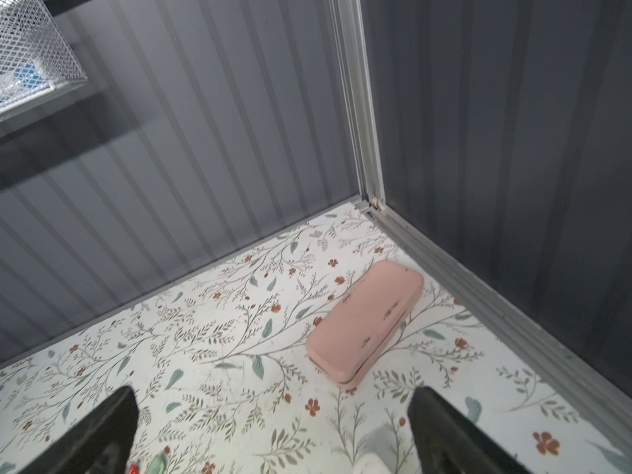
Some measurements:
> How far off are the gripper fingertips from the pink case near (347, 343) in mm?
240
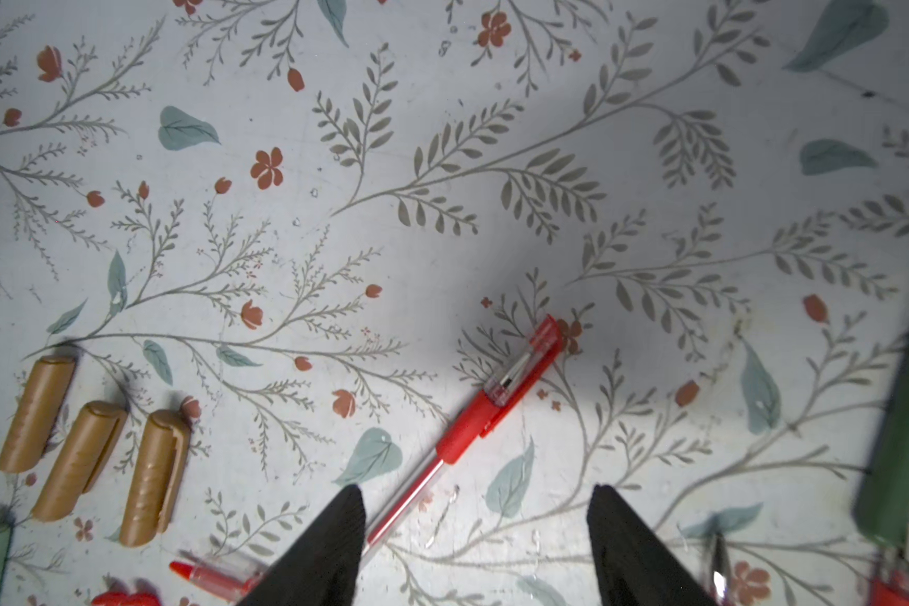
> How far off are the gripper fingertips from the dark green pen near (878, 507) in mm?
132
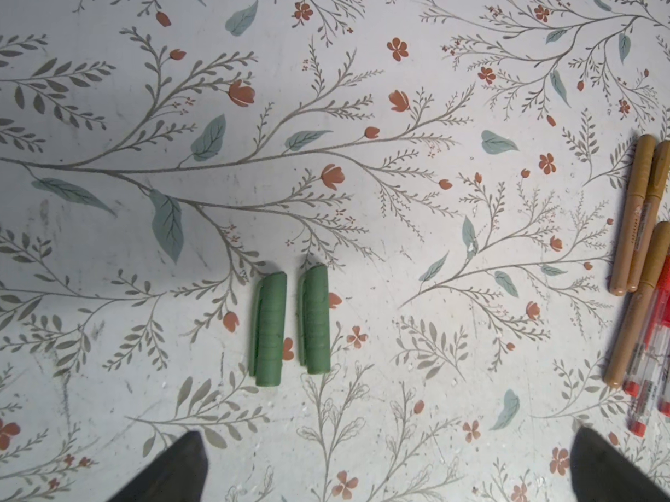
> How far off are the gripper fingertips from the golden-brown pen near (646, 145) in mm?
330
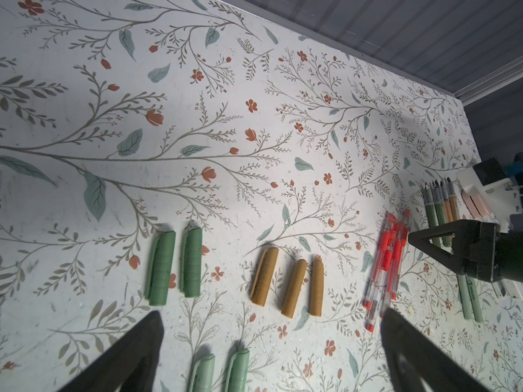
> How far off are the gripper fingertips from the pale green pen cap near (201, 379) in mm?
140
